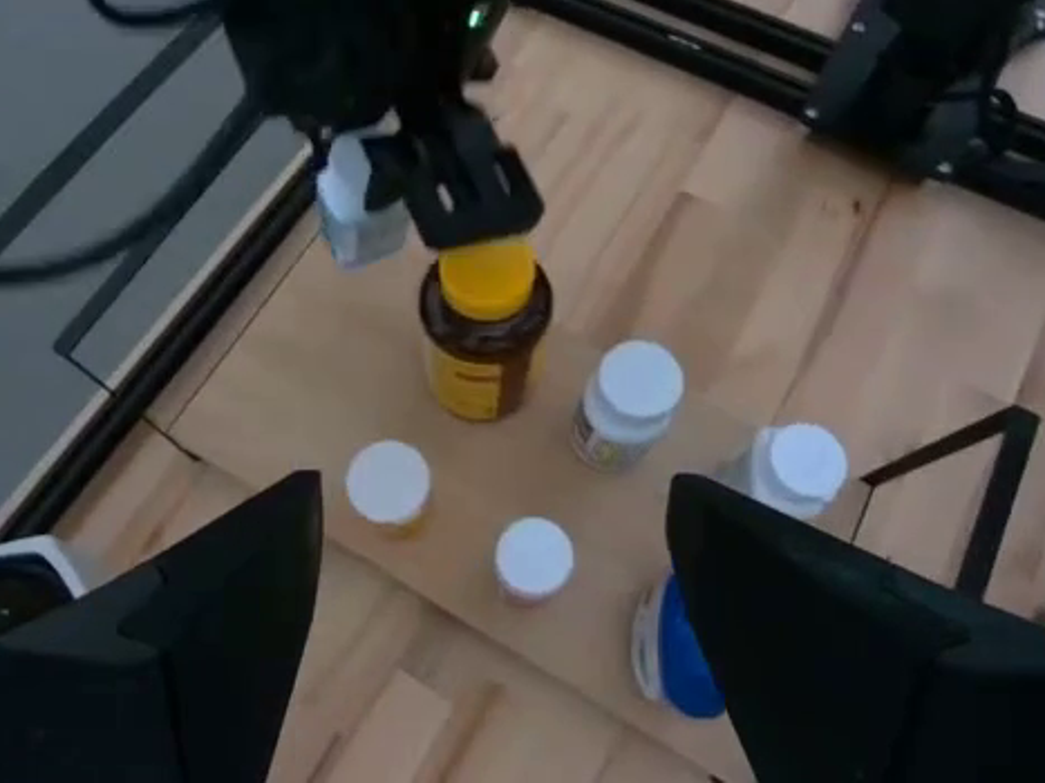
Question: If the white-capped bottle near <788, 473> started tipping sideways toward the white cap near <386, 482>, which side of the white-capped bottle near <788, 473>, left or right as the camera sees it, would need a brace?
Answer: left

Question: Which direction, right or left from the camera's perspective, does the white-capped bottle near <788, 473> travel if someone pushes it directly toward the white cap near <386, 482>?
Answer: left

